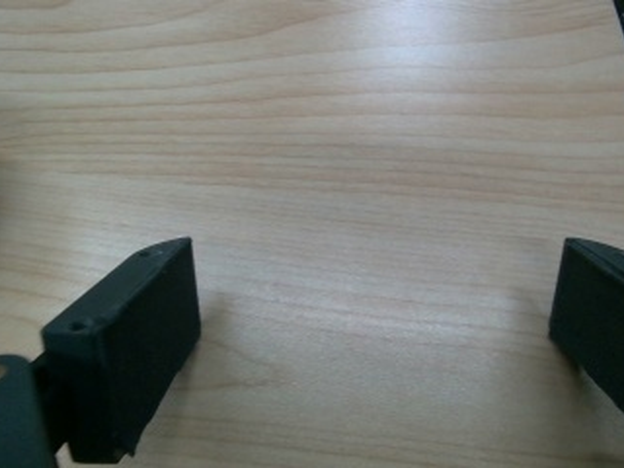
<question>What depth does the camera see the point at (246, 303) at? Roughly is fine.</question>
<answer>11 cm</answer>
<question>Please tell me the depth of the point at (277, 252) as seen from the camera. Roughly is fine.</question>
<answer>11 cm</answer>
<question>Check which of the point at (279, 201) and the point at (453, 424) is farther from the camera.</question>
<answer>the point at (279, 201)</answer>
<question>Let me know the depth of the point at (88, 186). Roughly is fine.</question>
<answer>12 cm</answer>
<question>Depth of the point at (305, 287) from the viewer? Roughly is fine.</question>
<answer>11 cm</answer>
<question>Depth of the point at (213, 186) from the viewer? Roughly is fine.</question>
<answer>12 cm</answer>
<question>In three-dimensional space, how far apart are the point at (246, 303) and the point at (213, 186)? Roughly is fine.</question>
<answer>4 cm</answer>
